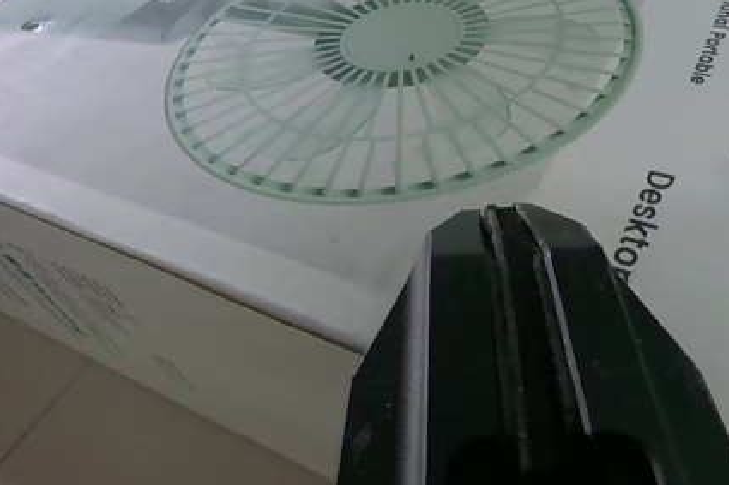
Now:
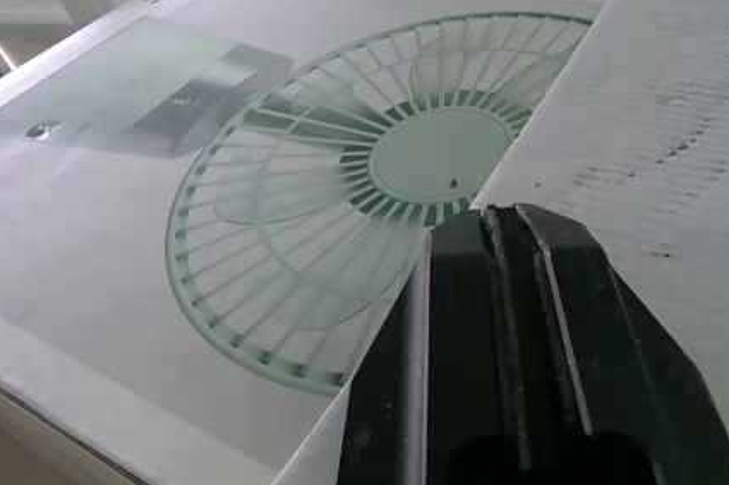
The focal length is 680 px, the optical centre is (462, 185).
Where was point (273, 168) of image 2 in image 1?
[256, 50]
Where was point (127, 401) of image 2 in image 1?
[141, 215]
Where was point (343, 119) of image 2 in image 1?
[316, 12]
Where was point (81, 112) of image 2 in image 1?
[74, 9]
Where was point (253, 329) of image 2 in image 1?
[246, 162]
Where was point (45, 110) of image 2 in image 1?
[36, 8]
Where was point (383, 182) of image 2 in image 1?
[352, 58]
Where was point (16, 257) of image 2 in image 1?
[28, 120]
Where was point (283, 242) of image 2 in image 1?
[268, 102]
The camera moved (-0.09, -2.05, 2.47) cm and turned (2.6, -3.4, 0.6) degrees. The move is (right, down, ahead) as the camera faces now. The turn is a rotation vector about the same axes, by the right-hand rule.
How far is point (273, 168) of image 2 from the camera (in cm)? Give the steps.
In image 1: (256, 50)
Lens distortion: small
With the camera's turn undone = (256, 50) rotated by (-2.6, 3.4, -0.6) degrees = (300, 86)
Disparity in y = 86 − 168 = -82 px
Pixels from centre = 86 − 185 = -99 px
Depth = (focal length × move down − pixels from centre × move ahead) ÷ disparity = (680 × (-2.05) − (-99) × 2.47) ÷ (-82) = (-1394 − (-244.53)) ÷ (-82) = -1149.47 ÷ (-82) = 14.0 cm
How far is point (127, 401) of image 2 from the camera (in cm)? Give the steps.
In image 1: (141, 215)
Lens distortion: small
With the camera's turn undone = (141, 215) rotated by (-2.6, 3.4, -0.6) degrees = (189, 248)
Disparity in y = 248 − 401 = -153 px
Pixels from centre = 248 − 185 = 63 px
Depth = (focal length × move down − pixels from centre × move ahead) ÷ disparity = (680 × (-2.05) − 63 × 2.47) ÷ (-153) = (-1394 − 155.61) ÷ (-153) = -1549.61 ÷ (-153) = 10.1 cm
